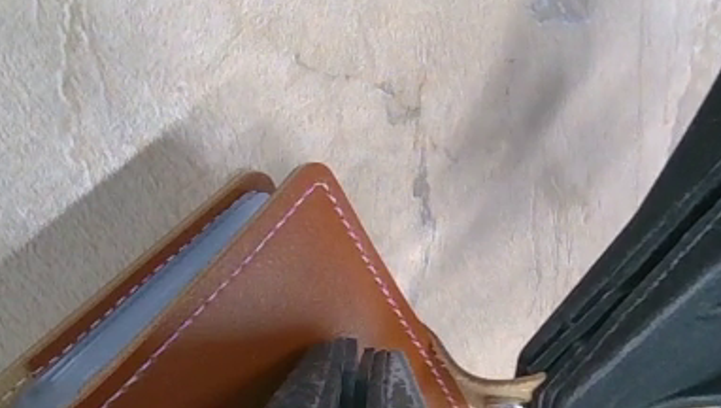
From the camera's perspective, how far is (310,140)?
17.7 centimetres

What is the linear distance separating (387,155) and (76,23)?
81mm

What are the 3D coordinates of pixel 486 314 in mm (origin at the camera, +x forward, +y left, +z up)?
(233, -37, -32)

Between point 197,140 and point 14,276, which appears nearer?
point 14,276

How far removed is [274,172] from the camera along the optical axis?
171 mm

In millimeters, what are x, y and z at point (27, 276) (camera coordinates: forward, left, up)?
(136, 55, -12)

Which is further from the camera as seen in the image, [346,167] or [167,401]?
[346,167]

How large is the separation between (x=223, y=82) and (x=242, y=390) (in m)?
0.060

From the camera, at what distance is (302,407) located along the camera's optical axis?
0.108m

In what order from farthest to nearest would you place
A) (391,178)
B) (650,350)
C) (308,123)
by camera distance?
(391,178) → (308,123) → (650,350)

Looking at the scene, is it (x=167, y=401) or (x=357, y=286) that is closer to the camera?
(x=167, y=401)

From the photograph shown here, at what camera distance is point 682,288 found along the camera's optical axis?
5.74 inches

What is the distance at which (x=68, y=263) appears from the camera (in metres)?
0.142

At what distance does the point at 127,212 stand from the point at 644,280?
3.80 inches

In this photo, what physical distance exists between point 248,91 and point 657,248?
0.281 feet

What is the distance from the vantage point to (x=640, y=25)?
0.910 feet

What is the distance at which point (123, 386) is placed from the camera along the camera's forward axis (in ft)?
0.398

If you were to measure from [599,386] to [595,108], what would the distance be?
134 millimetres

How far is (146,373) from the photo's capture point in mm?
123

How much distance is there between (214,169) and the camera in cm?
16.0

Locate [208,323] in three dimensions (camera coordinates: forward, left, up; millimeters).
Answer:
(130, 24, -19)

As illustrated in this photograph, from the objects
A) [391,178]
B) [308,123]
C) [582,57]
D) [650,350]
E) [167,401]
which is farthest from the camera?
[582,57]

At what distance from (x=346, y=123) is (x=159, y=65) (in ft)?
0.160
